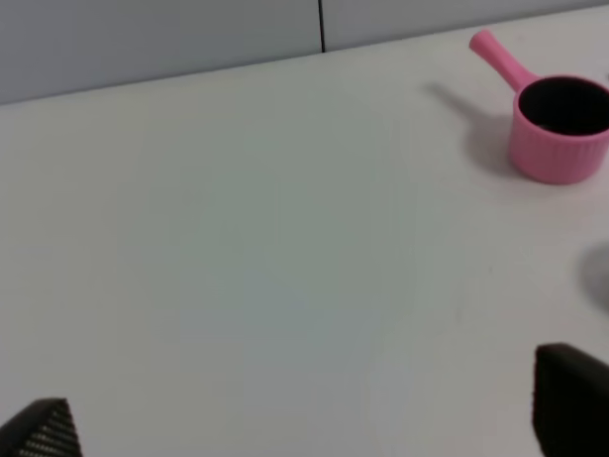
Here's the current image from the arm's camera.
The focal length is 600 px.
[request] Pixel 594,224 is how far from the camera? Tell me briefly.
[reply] Looks like 50.5cm.
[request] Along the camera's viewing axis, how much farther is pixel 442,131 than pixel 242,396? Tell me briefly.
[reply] Something like 17.7cm.
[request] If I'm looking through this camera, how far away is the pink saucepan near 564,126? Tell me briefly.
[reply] About 55.1cm.
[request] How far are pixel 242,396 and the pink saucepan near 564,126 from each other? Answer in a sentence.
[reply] It's about 37.3cm.
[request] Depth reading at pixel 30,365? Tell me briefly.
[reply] 45.6cm.
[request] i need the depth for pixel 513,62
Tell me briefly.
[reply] 56.5cm, roughly.
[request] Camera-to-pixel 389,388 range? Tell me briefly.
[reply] About 42.0cm from the camera.
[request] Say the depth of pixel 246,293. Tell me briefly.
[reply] Roughly 48.4cm.
